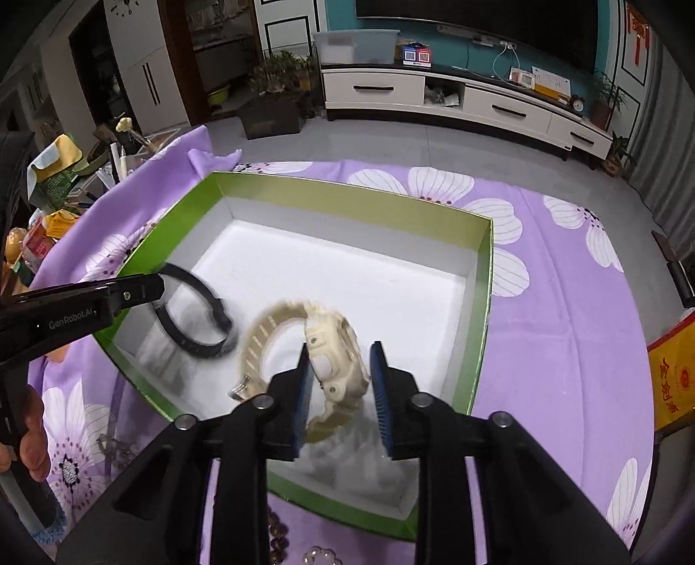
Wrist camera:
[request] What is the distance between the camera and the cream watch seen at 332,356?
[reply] ~10.1 centimeters
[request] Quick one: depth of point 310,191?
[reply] ~21.8 centimeters
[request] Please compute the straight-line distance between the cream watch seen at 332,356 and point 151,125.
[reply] ~317.8 centimeters
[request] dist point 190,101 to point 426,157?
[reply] ~217.7 centimeters
